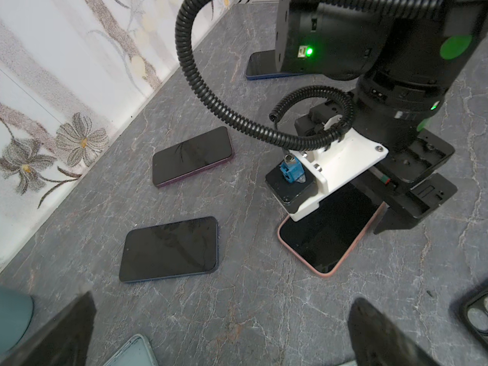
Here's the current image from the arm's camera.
After a horizontal flip of the picture, which one should I tell a viewer is the leftmost, the pink phone at <320, 238> or the blue phone at <172, 249>? -> the pink phone
Is the blue phone at <172, 249> the wrong answer to 'which is more to the right in this image, the blue phone at <172, 249> or the pink phone at <320, 238>?' -> yes
